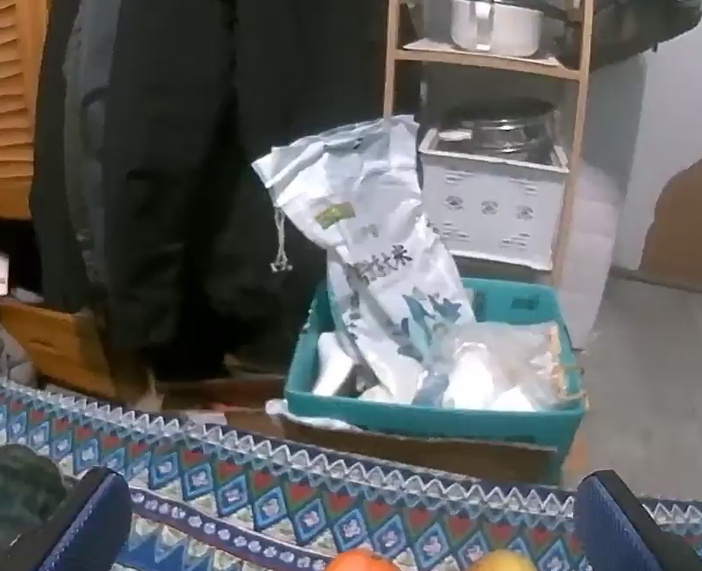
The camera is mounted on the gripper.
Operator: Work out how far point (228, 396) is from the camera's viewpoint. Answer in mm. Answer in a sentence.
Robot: Relative to the camera, point (228, 396) sits at a depth of 944 mm.
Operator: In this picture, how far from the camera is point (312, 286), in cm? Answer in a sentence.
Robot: From where the picture was taken, point (312, 286) is about 76.1 cm away.
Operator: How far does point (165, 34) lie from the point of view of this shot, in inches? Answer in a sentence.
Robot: The distance between the lens and point (165, 34) is 23.1 in.
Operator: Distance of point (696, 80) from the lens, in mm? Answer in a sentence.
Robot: Point (696, 80) appears at a camera distance of 1238 mm.
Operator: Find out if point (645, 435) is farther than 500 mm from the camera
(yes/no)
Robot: Yes.
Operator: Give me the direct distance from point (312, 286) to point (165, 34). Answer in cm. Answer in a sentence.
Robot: Between point (312, 286) and point (165, 34), the distance is 40.0 cm.
